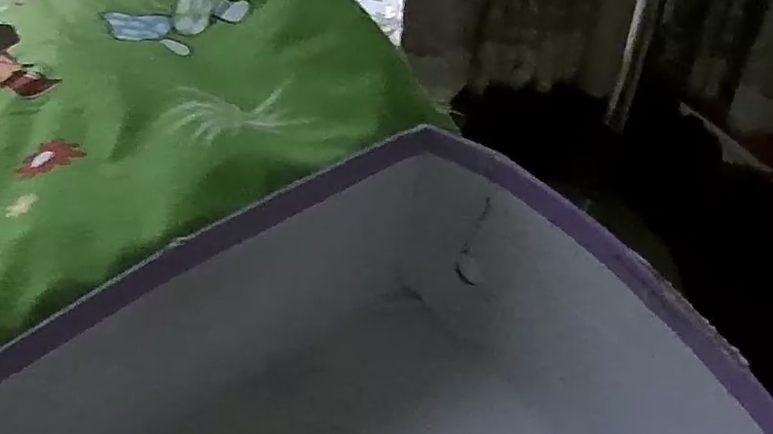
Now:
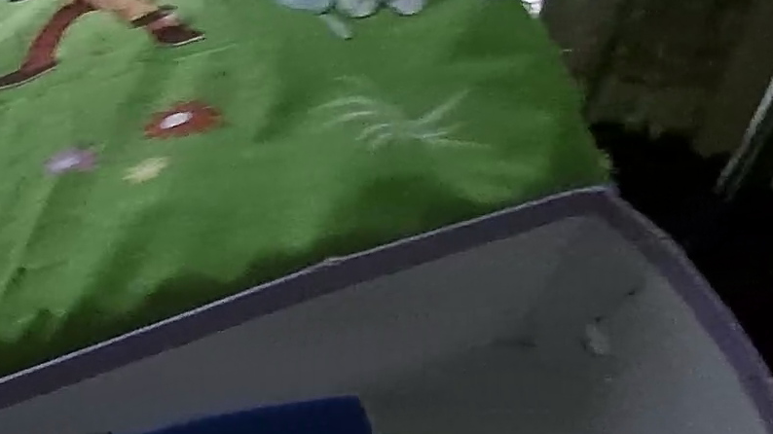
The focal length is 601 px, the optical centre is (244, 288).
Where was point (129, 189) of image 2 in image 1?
[9, 224]
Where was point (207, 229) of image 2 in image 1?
[75, 241]
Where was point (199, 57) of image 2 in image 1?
[57, 102]
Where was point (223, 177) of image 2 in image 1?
[85, 196]
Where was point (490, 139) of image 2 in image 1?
[319, 111]
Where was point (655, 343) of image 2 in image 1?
[519, 255]
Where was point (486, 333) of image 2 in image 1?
[366, 289]
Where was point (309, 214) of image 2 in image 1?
[159, 210]
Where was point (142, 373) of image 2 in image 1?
[38, 373]
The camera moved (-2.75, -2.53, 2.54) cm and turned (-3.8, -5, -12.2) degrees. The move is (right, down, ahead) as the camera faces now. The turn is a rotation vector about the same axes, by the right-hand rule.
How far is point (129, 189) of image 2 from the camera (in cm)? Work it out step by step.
In image 1: (9, 224)
Lens distortion: too large to triangulate
Estimated depth ≈ 22.9 cm
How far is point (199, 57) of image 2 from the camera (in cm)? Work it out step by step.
In image 1: (57, 102)
Lens distortion: too large to triangulate
Estimated depth ≈ 28.1 cm
